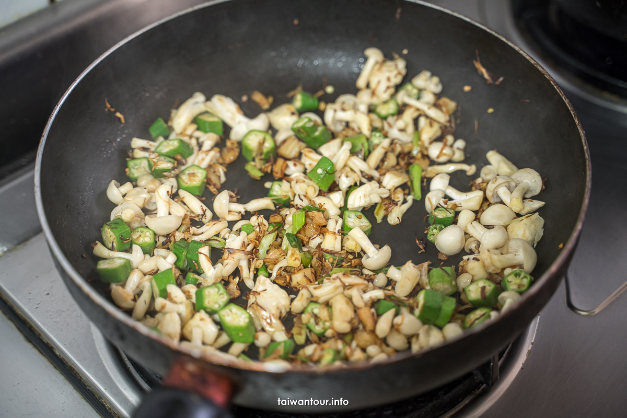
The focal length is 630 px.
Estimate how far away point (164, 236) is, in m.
0.368
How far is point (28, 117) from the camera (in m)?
0.402
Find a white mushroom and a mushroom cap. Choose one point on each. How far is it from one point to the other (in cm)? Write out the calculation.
White mushroom: at (504, 194), depth ≈ 36.3 cm
Mushroom cap: at (527, 229), depth ≈ 34.5 cm
Difference across the image ≈ 2.0 cm
Depth difference = 36.3 − 34.5 = 1.8 cm
Straight-line distance = √(difference across the image² + depth difference²) = √(2.0² + 1.8²) = 2.7 cm
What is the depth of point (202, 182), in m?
0.388
